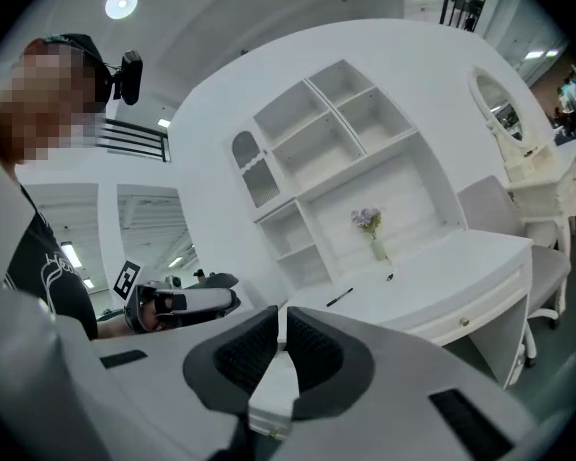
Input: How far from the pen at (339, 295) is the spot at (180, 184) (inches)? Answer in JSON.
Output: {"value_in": 85.1}
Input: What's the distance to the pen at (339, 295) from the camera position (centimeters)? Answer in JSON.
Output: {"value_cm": 63.2}
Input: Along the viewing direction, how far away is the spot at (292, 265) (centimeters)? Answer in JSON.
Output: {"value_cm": 102.9}
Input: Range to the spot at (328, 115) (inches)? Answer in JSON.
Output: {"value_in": 28.2}
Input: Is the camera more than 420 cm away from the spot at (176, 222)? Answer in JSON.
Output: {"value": false}
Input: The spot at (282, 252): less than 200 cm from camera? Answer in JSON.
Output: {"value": true}
